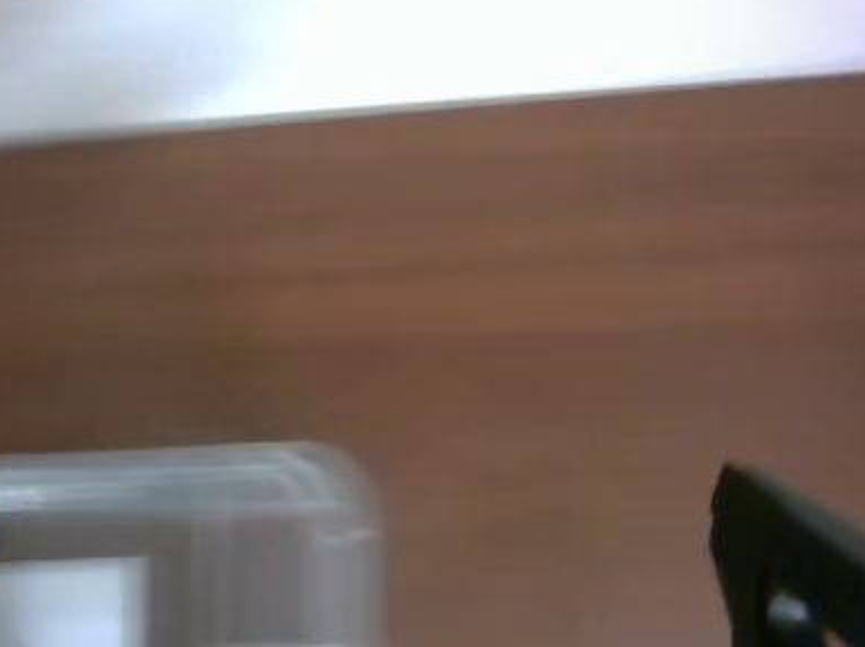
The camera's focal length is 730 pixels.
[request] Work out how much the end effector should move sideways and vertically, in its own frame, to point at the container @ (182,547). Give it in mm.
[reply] 78 mm to the left, 236 mm down
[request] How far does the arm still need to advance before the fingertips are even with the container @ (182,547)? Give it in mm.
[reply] 209 mm
